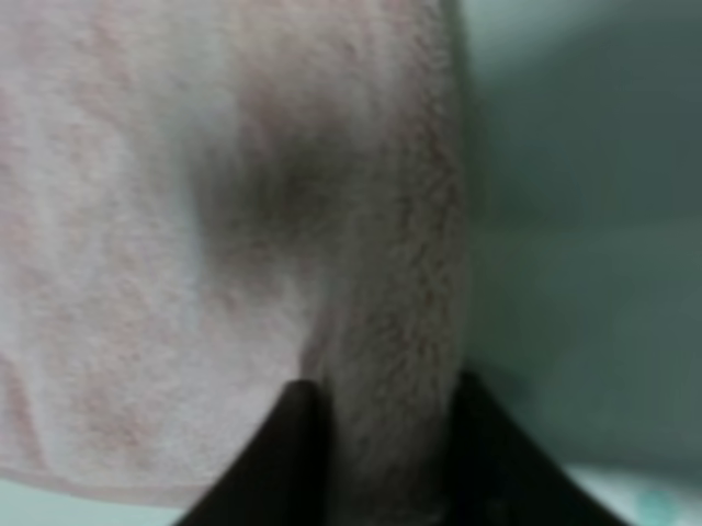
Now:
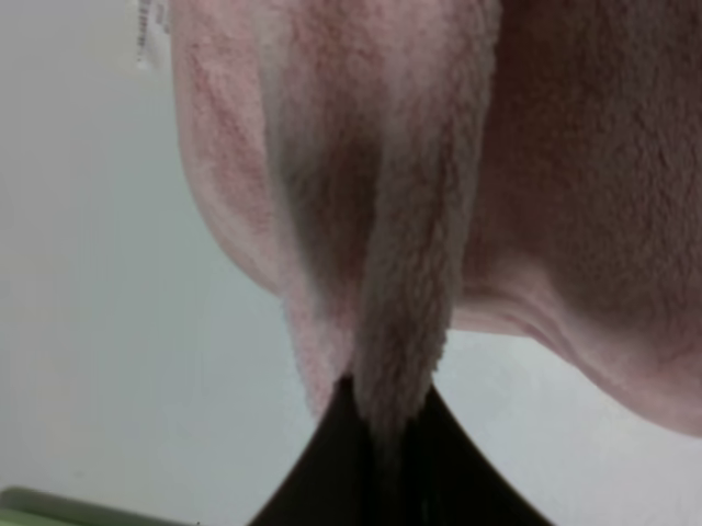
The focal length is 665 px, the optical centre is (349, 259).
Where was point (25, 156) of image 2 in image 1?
out of view
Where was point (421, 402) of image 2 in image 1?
on the gripper
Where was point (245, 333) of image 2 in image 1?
out of view
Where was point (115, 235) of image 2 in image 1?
out of view
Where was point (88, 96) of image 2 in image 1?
out of view
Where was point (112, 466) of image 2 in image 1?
out of view
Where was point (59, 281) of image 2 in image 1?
out of view
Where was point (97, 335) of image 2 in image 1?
out of view
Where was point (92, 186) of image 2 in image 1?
out of view
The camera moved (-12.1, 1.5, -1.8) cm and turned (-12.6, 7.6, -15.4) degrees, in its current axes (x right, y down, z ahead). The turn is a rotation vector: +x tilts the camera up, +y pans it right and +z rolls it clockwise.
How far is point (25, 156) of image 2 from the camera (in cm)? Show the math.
Same point in image 1: out of view, so can't triangulate
Depth ~ 23.6 cm
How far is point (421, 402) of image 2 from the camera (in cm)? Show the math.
Same point in image 1: it moves with the camera, so can't triangulate
Depth ~ 9.5 cm
